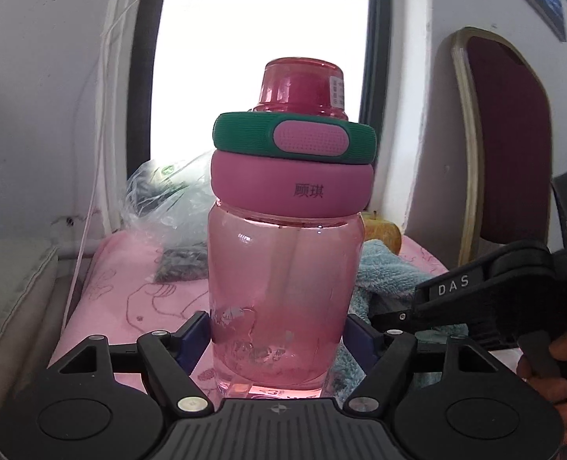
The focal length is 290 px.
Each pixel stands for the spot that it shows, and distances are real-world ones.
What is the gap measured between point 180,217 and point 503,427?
1.106 feet

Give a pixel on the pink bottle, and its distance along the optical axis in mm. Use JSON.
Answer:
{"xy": [286, 272], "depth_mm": 98}

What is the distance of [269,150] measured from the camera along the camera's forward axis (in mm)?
83

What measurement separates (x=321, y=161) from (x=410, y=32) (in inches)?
22.89

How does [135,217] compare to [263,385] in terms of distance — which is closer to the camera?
[263,385]

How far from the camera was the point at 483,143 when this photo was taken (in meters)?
0.405

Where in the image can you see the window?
[261, 52]

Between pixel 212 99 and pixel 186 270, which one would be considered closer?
pixel 186 270

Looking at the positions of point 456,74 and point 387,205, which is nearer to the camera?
point 456,74

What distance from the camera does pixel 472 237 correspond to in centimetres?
41.7

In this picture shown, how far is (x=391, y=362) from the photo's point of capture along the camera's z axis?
0.076 metres

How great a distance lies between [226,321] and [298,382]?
0.042m

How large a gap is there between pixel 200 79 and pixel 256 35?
0.135 meters

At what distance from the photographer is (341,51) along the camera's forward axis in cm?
51.8

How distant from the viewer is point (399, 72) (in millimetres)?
504

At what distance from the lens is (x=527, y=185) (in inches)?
18.25

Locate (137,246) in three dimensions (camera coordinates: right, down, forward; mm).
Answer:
(-200, 20, 370)

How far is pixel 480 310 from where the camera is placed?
133mm

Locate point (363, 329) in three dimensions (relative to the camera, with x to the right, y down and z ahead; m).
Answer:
(0.032, 0.040, 0.112)
